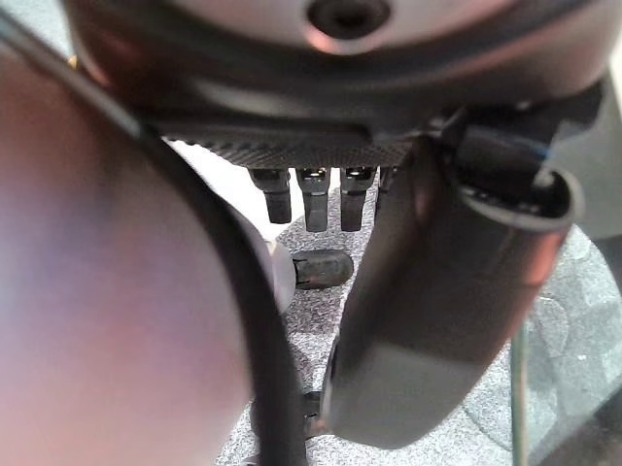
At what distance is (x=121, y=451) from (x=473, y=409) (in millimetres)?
633

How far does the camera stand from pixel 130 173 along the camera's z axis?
89mm

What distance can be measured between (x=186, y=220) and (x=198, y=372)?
48 millimetres

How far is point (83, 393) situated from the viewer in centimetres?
11.4

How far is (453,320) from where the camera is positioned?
6.9 cm

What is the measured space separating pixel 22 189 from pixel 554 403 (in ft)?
2.59

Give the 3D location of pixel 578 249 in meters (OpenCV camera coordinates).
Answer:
(0.503, 0.007, 0.585)

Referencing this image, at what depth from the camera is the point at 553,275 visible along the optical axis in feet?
1.90

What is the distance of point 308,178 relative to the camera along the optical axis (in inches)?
5.18

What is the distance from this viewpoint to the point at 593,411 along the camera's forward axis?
1.865ft

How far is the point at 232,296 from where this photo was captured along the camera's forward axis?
0.09 metres

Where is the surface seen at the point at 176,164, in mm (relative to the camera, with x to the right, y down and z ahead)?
(-45, -24, 87)

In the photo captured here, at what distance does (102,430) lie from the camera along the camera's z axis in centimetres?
8.7

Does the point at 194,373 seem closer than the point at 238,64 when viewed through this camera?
No

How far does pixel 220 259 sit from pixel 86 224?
4.0 centimetres

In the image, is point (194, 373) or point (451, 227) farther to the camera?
point (194, 373)

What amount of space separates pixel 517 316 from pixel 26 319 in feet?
0.51

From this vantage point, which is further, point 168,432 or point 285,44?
point 168,432

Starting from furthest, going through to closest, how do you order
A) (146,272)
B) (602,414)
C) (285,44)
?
1. (602,414)
2. (146,272)
3. (285,44)

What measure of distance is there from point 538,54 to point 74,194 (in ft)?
0.36

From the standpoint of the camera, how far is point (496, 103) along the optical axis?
0.180 feet

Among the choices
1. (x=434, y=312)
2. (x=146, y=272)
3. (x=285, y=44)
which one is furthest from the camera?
(x=146, y=272)

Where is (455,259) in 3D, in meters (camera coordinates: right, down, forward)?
(0.028, 0.003, 0.063)
